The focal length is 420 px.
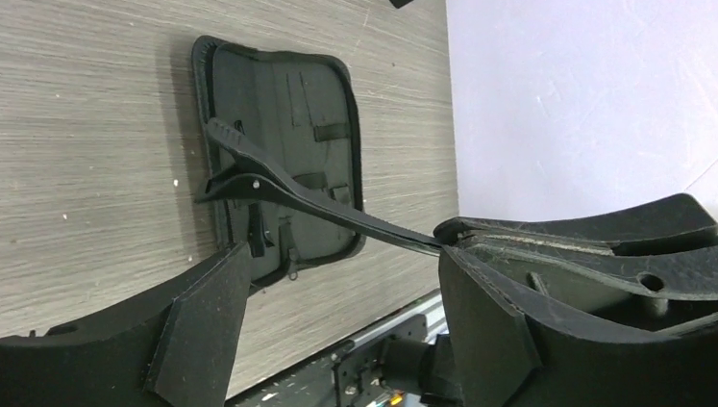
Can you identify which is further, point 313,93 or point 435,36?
point 435,36

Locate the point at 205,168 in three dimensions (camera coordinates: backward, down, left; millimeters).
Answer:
(-347, -29, 129)

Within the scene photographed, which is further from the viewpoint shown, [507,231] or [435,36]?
[435,36]

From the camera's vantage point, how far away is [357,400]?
1.596 feet

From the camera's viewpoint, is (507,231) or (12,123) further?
(12,123)

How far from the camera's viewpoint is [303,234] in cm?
42.1

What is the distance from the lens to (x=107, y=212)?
0.937 feet

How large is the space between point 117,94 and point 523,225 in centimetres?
28.3

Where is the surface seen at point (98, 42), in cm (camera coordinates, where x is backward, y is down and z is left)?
(-28.3, -11.2, 18.1)

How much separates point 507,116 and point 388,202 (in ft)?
0.959

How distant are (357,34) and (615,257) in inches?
17.03

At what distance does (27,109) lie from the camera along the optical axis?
25.1 centimetres

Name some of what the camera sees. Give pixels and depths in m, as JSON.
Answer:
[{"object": "black zip case", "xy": [280, 99], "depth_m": 0.405}, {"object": "clip", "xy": [270, 186], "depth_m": 0.131}]

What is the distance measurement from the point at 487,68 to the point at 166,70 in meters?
0.557

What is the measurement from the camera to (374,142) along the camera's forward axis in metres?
0.541

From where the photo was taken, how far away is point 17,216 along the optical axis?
0.804 feet

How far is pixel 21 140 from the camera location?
24.8 centimetres

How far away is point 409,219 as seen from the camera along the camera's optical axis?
60.6 centimetres
